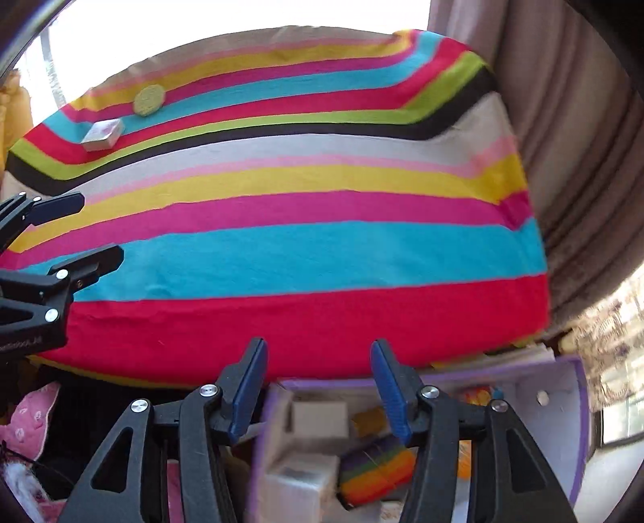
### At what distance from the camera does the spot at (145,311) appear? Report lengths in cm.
~16.1 cm

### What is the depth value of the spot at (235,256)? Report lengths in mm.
~190 mm

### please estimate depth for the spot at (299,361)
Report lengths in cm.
~15.1 cm

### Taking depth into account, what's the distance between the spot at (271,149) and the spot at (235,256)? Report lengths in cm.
~16.2 cm

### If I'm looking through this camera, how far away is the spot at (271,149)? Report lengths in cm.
~27.2 cm

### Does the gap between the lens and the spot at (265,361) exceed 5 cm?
yes

